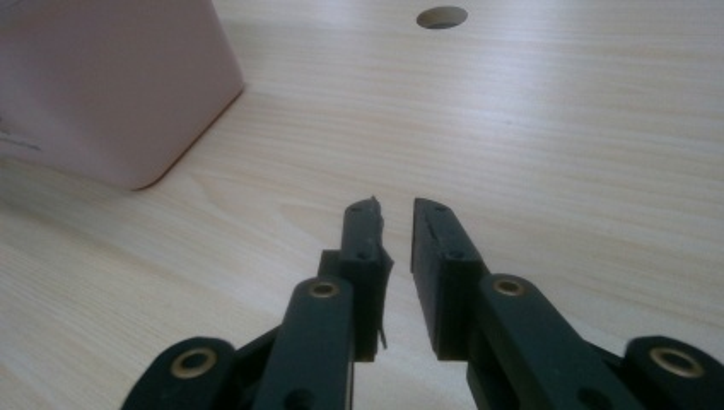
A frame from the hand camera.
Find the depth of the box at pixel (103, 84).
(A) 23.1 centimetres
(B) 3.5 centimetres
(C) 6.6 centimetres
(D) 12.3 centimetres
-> (A) 23.1 centimetres
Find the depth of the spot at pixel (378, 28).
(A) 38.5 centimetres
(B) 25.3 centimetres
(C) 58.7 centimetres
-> (A) 38.5 centimetres
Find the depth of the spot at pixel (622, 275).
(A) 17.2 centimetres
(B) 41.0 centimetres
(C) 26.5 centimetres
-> (A) 17.2 centimetres
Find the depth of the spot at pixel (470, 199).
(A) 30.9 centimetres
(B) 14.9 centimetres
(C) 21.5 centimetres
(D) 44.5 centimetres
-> (C) 21.5 centimetres
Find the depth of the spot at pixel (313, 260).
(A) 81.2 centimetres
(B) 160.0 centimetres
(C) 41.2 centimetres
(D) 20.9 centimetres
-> (D) 20.9 centimetres
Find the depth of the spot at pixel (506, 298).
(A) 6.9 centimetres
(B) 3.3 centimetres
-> (A) 6.9 centimetres
